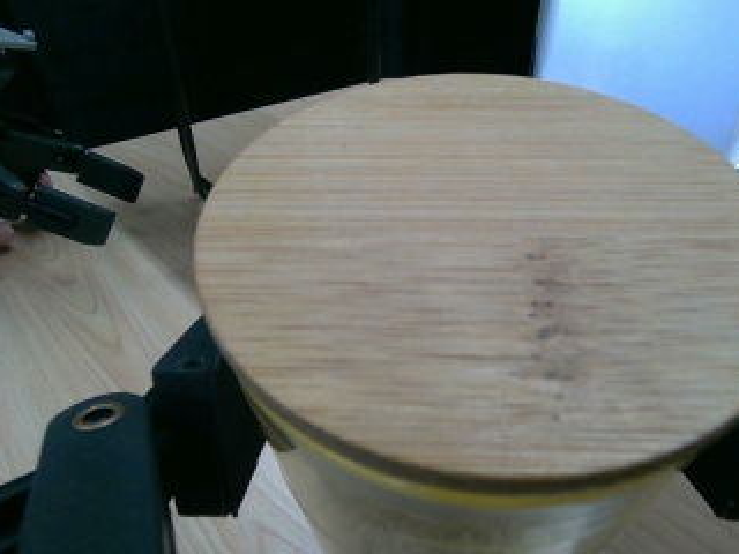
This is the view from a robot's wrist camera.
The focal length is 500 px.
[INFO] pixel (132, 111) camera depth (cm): 123
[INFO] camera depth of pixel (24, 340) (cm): 29
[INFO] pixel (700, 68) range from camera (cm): 146
